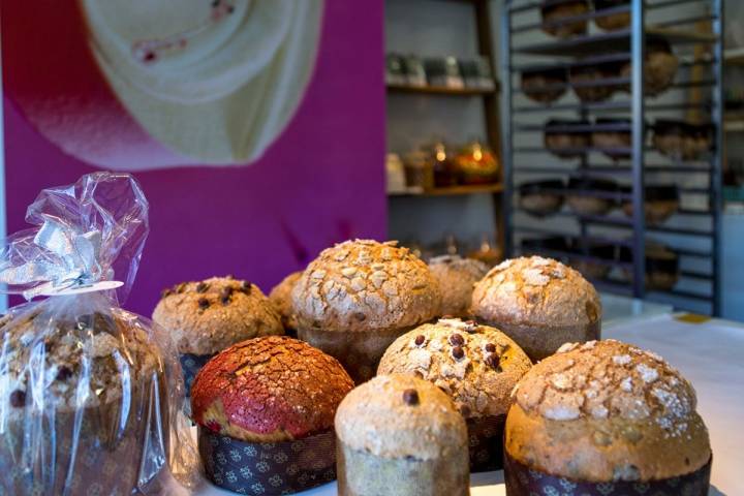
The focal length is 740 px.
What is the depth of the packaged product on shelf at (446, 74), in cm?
409.0
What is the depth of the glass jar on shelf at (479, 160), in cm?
414.8
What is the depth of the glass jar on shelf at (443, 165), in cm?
403.9
